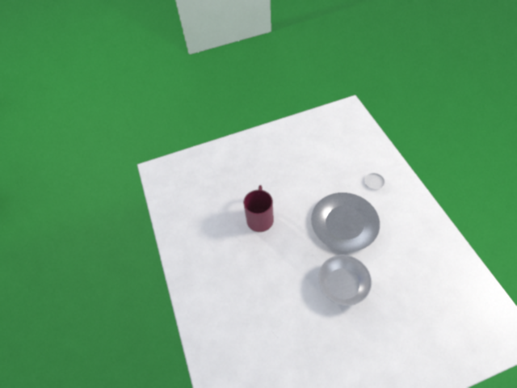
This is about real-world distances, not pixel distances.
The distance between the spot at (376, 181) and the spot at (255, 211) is 0.366m.
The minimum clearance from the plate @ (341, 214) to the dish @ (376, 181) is 0.046m.
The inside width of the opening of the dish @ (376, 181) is 0.056m.
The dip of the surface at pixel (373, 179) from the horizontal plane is 1°.
